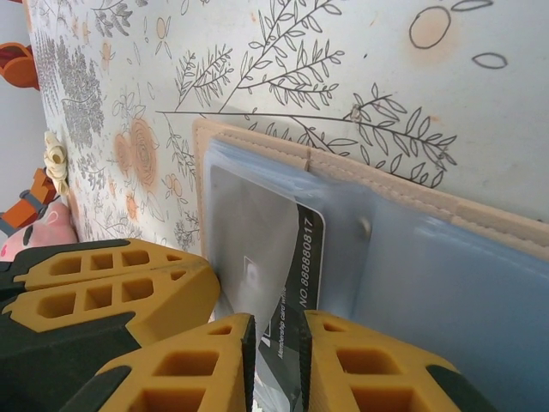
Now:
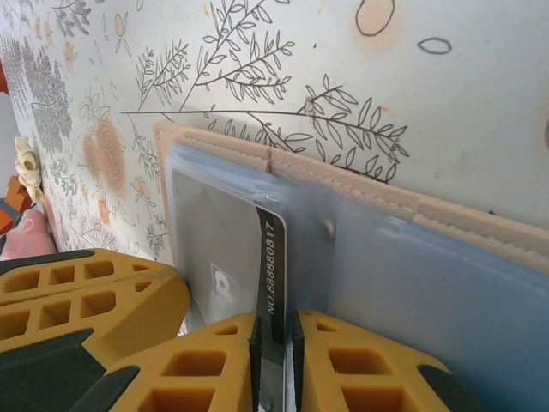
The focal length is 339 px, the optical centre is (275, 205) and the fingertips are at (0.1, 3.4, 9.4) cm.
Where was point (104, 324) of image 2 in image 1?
[144, 309]
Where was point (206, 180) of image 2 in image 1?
[246, 176]
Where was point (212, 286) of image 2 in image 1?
[242, 277]
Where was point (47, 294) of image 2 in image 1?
[90, 279]
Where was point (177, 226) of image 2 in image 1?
[212, 219]
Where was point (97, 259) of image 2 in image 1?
[132, 248]
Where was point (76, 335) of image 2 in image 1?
[120, 317]
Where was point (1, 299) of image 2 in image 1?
[48, 281]
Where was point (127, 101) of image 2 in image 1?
[164, 101]
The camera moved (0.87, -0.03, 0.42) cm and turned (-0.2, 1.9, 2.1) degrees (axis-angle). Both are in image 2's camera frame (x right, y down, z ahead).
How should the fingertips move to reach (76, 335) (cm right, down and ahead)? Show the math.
Match in image 1: (120, 317)
Lens distortion: small
Without the rotation = (120, 317) rotated by (0.2, -1.9, -2.1) degrees = (111, 323)
Disparity in x = 111 - 76 = 35 px
Pixels from centre = 111 - 275 = -164 px
Depth = (focal length · move right - pixels from centre · move ahead) / disparity = (339 · 0.87 - (-164) · 0.42) / 35 = (294.93 - (-68.88)) / 35 = 363.81 / 35 = 10.4 cm
Right of the camera = (x - centre x) · depth / focal length = (76 - 275) · 10.4 / 339 = -6.1 cm
Down from the camera = (y - centre y) · depth / focal length = (335 - 205) · 10.4 / 339 = 4.0 cm
From the fingertips = (right, down, depth) - fingertips = (-6.1, 4.0, 10.4) - (0.1, 3.4, 9.4) = (-6.2, 0.6, 1.0) cm
Between the fingers? no
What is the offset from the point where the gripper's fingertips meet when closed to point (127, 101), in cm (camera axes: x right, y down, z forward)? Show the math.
Match in image 1: (164, 101)
Lens distortion: small
Without the rotation = (164, 101) rotated by (0.2, -1.9, -2.1) degrees = (147, 103)
Disparity in x = 147 - 127 = 20 px
Pixels from centre = 147 - 275 = -128 px
Depth = (focal length · move right - pixels from centre · move ahead) / disparity = (339 · 0.87 - (-128) · 0.42) / 20 = (294.93 - (-53.76)) / 20 = 348.69 / 20 = 17.4 cm
Right of the camera = (x - centre x) · depth / focal length = (127 - 275) · 17.4 / 339 = -7.6 cm
Down from the camera = (y - centre y) · depth / focal length = (101 - 205) · 17.4 / 339 = -5.3 cm
From the fingertips = (right, down, depth) - fingertips = (-7.6, -5.3, 17.4) - (0.1, 3.4, 9.4) = (-7.7, -8.7, 8.0) cm
Between the fingers? no
